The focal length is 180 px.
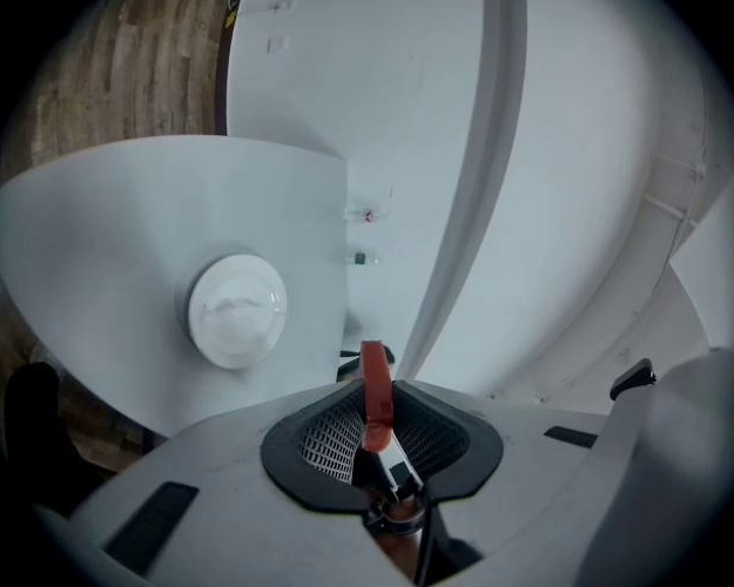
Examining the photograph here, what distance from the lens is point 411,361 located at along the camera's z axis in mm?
1714

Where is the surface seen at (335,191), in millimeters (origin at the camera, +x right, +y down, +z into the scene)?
(-120, -376, 603)

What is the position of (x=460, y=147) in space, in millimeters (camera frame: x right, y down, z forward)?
(444, -710, 647)

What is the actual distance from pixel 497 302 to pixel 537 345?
1061mm

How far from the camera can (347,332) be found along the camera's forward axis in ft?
4.895

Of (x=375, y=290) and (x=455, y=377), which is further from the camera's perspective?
(x=455, y=377)

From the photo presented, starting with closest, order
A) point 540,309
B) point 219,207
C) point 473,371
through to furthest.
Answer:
point 219,207
point 540,309
point 473,371

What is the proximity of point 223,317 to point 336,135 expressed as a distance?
92.8 cm

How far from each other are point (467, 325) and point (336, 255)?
42.33 inches

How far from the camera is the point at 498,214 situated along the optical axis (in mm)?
707

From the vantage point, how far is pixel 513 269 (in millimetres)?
894

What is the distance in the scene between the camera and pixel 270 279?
0.731ft

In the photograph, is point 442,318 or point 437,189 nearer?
point 437,189

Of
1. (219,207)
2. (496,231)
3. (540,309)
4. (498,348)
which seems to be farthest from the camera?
(498,348)

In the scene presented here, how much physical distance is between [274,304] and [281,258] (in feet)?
0.257

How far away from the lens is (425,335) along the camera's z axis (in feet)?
4.767

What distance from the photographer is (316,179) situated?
388 mm

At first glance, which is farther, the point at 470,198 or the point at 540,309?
the point at 540,309

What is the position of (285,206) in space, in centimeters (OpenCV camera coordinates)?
(-13.5, -14.4, 26.4)

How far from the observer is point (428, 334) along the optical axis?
1.429 m

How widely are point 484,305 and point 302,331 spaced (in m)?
1.175

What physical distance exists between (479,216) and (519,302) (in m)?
0.744

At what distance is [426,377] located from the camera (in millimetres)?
1713
